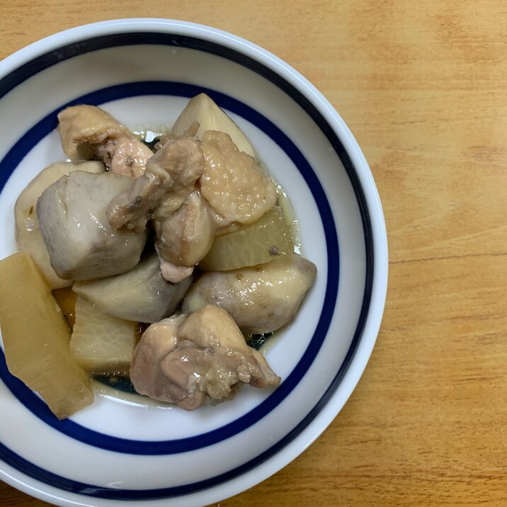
The length of the braised chicken piece at pixel [192, 197] is what? (in cm) Round it.
5 cm.
What's the depth to the braised chicken piece at pixel [192, 197]? (in cm) Round it.
22 cm.
